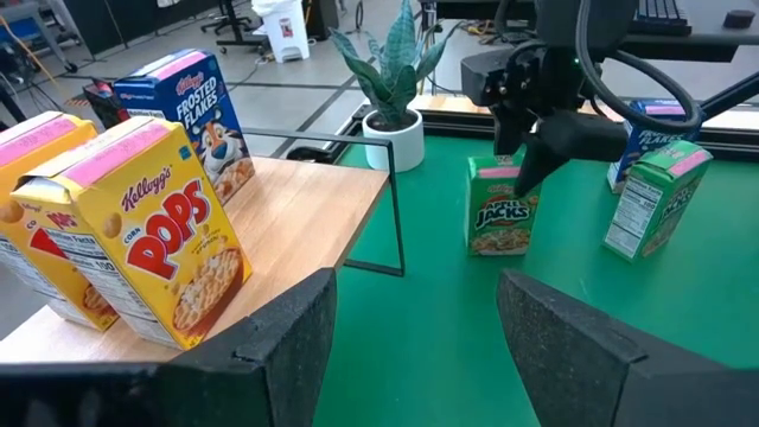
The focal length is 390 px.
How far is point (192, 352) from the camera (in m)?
0.063
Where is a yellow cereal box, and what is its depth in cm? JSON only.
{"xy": [51, 132], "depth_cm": 21.8}
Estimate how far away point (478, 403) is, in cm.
34.0
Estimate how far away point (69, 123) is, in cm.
22.5
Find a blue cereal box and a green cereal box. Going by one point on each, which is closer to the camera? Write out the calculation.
Blue cereal box: at (172, 90), depth ≈ 28.9 cm
Green cereal box: at (668, 172), depth ≈ 37.2 cm
Compare the depths: 28.9 < 37.2
Closer: blue cereal box
